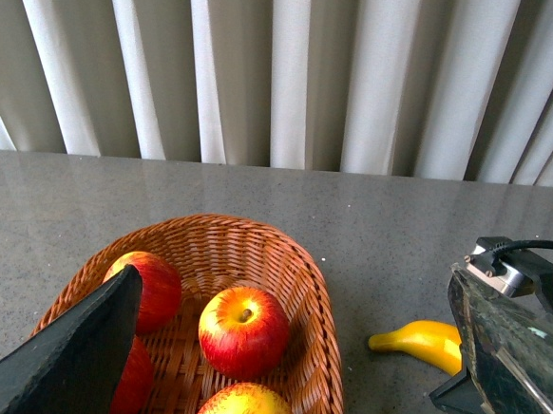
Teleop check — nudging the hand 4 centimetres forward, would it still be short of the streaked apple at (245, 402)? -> yes
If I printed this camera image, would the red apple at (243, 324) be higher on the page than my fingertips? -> no
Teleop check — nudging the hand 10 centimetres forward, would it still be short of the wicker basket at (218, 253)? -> yes
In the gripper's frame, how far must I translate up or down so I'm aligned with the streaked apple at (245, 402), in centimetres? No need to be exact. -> down: 15 centimetres
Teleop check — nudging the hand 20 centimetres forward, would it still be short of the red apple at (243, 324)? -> no
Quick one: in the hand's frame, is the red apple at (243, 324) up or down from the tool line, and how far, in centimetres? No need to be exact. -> down: 16 centimetres
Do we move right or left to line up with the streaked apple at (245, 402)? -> left
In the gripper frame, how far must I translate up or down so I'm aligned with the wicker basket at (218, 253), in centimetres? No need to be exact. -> down: 20 centimetres
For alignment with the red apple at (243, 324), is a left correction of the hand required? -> yes
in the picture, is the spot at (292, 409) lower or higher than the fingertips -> lower
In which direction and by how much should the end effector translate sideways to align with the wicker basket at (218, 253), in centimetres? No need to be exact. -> left: 5 centimetres
